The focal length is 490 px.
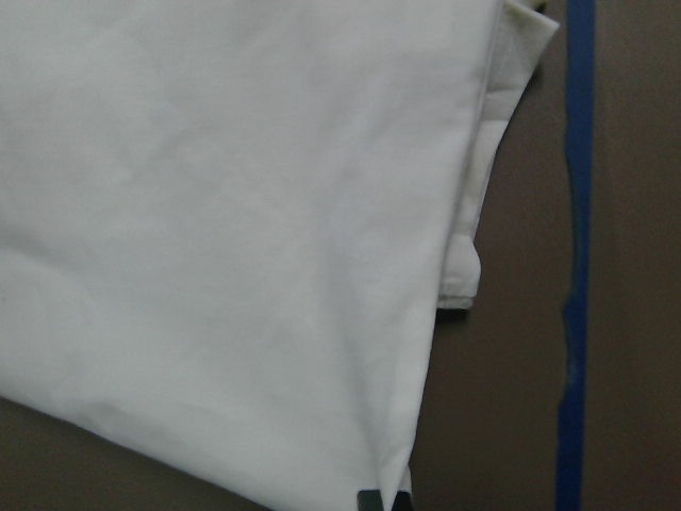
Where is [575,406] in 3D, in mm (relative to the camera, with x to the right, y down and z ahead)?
(90, 59, 190)

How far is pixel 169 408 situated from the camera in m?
0.21

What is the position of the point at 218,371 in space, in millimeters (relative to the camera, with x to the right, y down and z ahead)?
(-52, 50, 210)

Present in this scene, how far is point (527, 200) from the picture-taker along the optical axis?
0.19m

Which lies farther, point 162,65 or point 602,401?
point 162,65

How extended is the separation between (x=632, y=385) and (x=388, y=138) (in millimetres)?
133

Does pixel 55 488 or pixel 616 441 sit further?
pixel 55 488

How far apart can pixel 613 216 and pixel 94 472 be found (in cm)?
25.9

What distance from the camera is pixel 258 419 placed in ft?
0.65

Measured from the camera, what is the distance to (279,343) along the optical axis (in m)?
0.20

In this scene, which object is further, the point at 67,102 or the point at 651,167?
the point at 67,102

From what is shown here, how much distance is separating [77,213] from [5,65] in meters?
0.08

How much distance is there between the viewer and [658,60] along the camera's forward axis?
0.18 meters

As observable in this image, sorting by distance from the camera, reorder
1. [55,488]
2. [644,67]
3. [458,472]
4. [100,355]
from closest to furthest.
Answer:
[644,67] → [458,472] → [100,355] → [55,488]

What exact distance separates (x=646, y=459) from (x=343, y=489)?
115 millimetres

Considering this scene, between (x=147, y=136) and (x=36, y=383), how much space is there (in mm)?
125

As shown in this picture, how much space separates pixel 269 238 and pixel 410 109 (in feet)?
0.26

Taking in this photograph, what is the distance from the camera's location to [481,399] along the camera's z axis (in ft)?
0.65

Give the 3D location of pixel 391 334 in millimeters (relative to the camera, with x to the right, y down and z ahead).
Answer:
(18, 30, 184)

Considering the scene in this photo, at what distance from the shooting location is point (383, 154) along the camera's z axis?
19.9 centimetres

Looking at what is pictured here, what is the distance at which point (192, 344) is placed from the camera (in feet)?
0.71

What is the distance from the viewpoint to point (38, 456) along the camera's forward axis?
0.25 meters

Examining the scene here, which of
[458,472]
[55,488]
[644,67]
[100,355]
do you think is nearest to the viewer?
[644,67]
